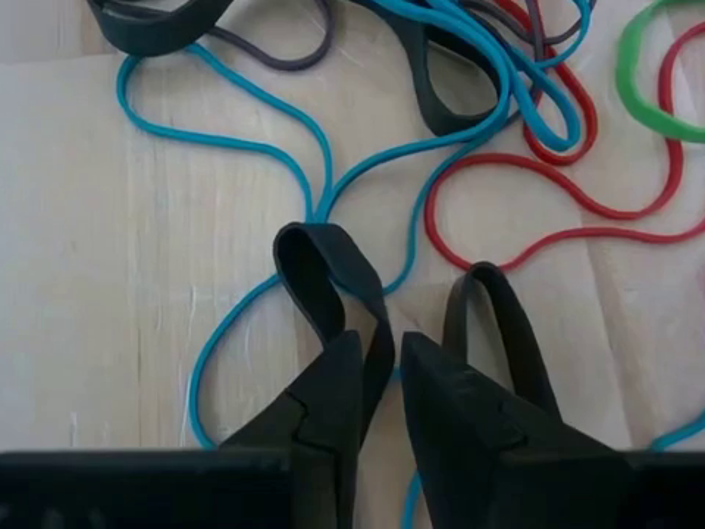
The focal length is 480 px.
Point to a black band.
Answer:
(323,279)

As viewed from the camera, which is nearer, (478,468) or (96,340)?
(478,468)

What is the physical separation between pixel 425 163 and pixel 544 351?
63 mm

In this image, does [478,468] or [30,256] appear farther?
[30,256]

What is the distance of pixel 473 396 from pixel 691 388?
98 mm

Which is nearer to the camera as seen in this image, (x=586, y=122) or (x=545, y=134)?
(x=545, y=134)

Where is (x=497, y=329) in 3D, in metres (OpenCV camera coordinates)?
(0.040, 0.018, 0.131)

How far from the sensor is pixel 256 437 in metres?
0.060

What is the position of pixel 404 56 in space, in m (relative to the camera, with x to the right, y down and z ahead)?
(0.016, -0.064, 0.147)

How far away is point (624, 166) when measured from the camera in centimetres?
14.6

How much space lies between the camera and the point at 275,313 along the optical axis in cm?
12.8

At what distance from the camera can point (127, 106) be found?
0.442ft

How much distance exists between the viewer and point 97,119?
13.5cm

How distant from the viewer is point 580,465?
43mm

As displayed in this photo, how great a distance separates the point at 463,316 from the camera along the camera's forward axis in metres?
0.126

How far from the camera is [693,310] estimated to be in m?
0.139

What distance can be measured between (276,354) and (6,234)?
81mm
